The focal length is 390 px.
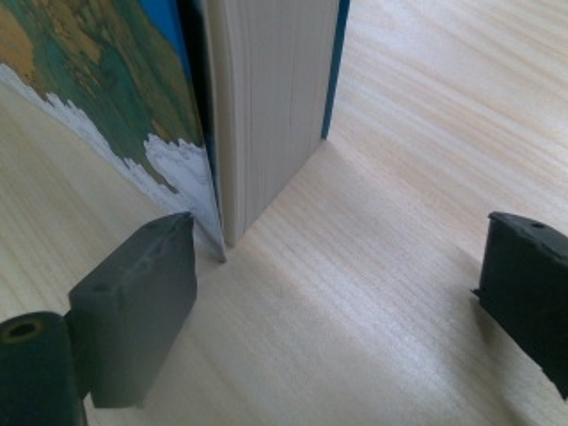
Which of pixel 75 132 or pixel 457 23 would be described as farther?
pixel 457 23

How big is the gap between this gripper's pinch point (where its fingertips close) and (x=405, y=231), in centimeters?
2.0

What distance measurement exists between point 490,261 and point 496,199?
0.039 meters

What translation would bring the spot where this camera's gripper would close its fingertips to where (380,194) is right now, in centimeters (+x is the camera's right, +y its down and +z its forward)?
(1.5, -1.2, 0.5)

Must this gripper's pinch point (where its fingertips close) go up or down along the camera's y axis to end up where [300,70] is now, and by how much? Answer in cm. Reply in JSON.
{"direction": "up", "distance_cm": 3.7}

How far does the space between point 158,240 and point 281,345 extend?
4.2 centimetres

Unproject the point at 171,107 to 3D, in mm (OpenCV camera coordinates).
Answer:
(-19, -17, 65)

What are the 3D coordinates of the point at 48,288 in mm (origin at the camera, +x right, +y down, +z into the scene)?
(-63, 20, 107)

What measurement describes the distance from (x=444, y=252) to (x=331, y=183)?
39 mm

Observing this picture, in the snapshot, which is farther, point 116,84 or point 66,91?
point 66,91

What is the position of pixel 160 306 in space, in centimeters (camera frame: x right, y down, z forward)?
(-2.3, 1.8, 7.5)

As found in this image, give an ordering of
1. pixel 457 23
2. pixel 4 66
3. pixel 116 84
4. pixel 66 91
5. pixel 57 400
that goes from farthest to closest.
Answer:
1. pixel 457 23
2. pixel 4 66
3. pixel 66 91
4. pixel 116 84
5. pixel 57 400

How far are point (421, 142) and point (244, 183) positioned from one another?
69 millimetres

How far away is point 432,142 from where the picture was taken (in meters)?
0.125

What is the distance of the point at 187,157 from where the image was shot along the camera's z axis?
74mm

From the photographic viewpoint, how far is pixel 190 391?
0.093 m

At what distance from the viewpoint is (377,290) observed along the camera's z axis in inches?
4.03

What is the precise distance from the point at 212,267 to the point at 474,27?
0.141 meters

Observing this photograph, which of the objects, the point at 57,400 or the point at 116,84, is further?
the point at 116,84

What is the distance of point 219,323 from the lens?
100mm

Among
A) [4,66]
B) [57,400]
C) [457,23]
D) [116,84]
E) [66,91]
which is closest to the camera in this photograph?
[57,400]

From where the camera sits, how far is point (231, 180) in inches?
3.21

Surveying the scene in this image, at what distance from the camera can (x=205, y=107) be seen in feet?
0.211

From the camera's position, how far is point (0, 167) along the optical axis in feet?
0.419

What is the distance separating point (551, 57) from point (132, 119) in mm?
154

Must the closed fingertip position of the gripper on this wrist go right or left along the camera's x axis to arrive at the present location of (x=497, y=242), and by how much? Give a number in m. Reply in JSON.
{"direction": "right", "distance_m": 0.031}

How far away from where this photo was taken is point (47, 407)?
0.146 ft
